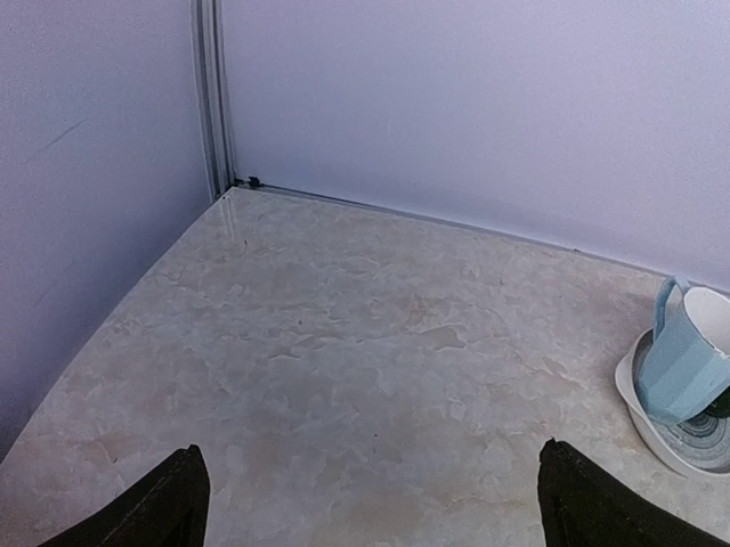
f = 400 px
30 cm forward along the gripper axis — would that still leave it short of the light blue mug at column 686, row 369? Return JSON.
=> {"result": false}
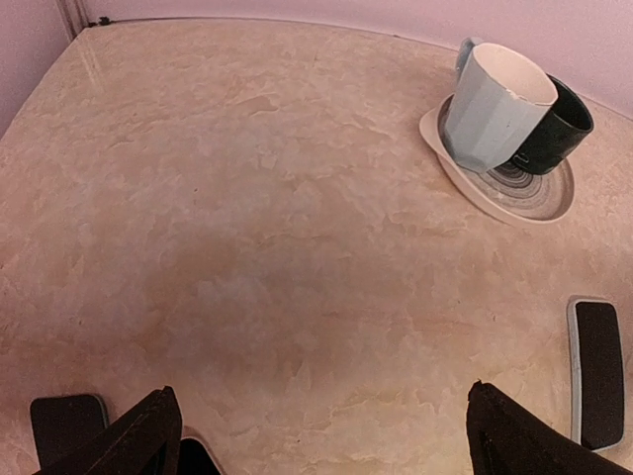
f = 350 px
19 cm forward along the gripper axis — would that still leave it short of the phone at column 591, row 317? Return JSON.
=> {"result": false}
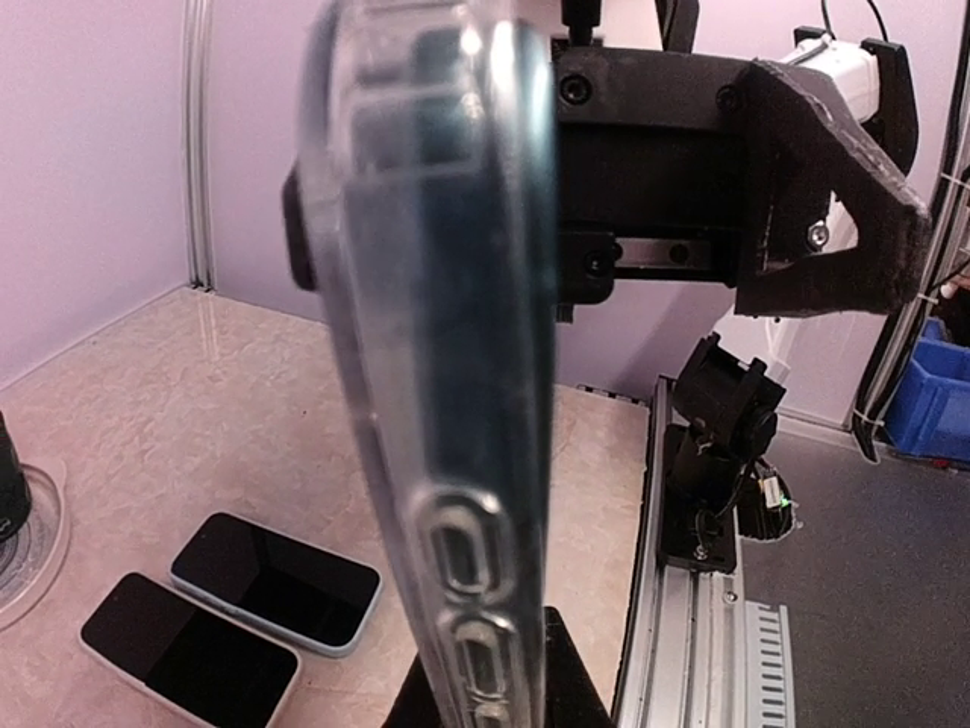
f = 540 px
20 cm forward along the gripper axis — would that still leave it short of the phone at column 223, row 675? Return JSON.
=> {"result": false}
